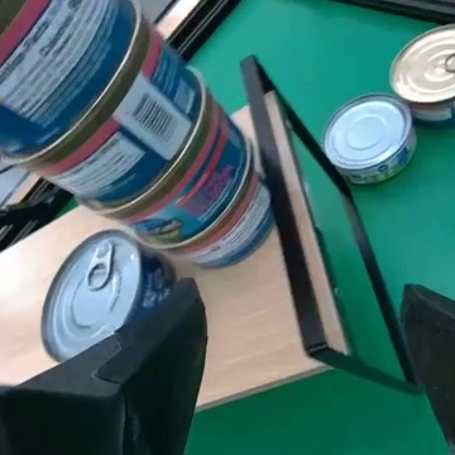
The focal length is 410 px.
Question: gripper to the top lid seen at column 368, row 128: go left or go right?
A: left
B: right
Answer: B

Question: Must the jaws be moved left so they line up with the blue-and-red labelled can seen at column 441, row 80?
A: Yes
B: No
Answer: B

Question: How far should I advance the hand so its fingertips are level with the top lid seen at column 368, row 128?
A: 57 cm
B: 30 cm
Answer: B

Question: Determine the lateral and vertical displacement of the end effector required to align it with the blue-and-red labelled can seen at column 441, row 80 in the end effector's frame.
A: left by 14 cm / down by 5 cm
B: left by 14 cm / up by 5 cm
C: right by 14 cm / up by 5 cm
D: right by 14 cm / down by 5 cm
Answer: C

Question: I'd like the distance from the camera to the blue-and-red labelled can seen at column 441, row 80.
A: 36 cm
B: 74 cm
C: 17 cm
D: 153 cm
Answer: A

